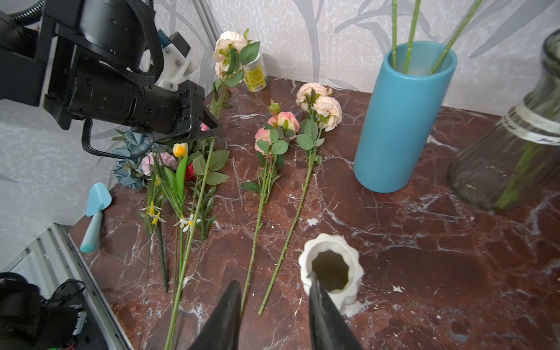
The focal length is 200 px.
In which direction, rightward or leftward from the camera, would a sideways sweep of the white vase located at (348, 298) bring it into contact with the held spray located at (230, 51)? leftward
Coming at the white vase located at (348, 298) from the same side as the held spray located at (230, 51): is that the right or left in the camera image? left
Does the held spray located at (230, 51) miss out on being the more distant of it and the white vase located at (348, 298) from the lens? no
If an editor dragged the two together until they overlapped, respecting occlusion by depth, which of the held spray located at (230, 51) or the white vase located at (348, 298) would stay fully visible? the white vase
